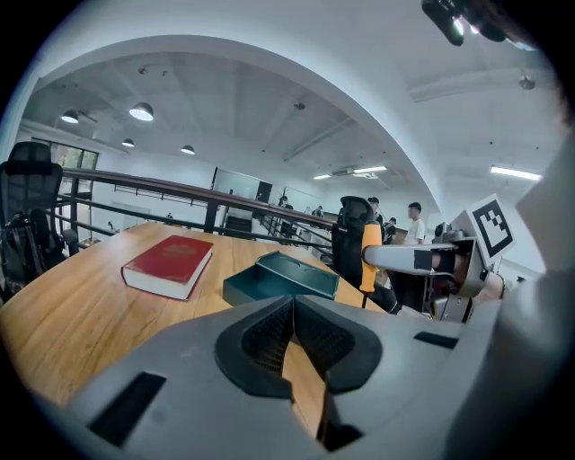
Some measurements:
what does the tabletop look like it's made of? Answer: It looks like wood, with a visible grain.
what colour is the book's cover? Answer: The book's cover is red.
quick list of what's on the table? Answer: a book and an open box
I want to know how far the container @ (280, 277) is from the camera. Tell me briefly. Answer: Roughly 357 millimeters.
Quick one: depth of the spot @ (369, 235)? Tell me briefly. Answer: It's 162 millimeters away.
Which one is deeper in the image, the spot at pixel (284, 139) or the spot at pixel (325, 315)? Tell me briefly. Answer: The spot at pixel (284, 139) is farther.
